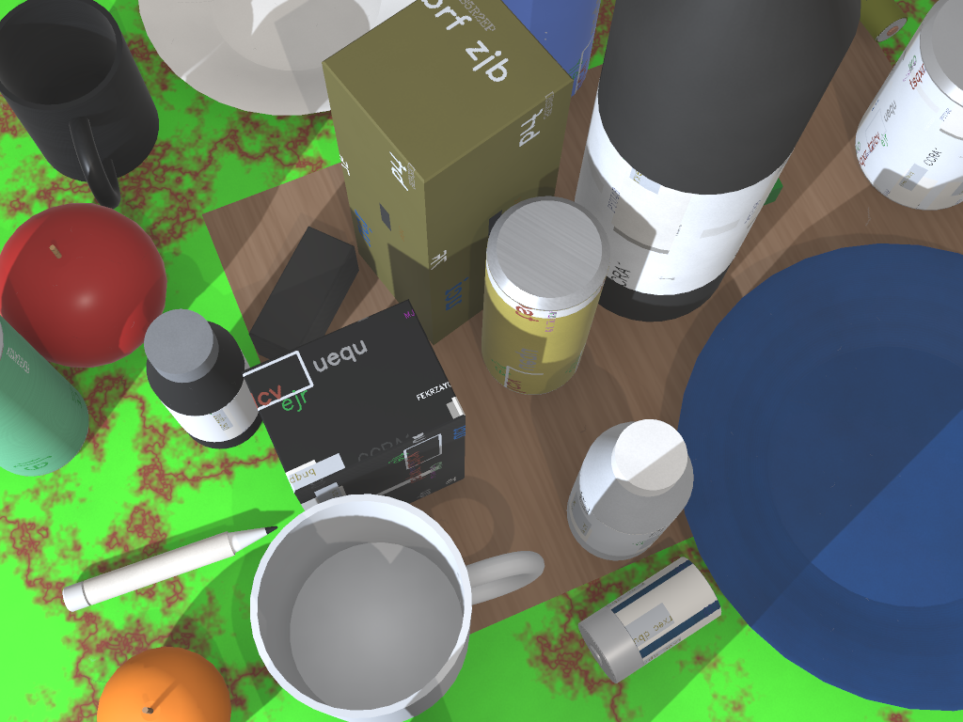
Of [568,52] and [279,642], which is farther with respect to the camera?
[568,52]

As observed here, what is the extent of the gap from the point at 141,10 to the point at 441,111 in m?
0.290

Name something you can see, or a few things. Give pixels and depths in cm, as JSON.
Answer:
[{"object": "box", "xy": [363, 412], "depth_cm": 51.5}, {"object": "bottle", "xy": [629, 489], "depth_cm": 51.3}]

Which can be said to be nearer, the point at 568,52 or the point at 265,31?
the point at 568,52

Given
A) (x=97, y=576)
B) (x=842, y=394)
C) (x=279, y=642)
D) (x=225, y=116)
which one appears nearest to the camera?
(x=279, y=642)

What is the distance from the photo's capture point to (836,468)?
631 mm

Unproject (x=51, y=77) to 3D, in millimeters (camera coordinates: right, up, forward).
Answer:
(-235, 155, 676)

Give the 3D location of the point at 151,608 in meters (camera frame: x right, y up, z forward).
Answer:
(-0.162, -0.122, 0.607)

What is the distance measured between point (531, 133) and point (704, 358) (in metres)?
0.181

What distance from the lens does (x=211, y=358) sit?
0.541 metres

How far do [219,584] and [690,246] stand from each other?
282 mm

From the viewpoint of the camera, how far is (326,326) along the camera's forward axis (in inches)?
25.54

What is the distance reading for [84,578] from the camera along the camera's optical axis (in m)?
0.611

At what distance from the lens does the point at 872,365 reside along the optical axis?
64.9 centimetres

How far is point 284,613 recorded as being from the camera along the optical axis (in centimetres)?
58.0

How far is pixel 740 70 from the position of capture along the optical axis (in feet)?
1.410

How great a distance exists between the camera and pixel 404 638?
60.1 cm

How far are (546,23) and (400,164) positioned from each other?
6.52 inches
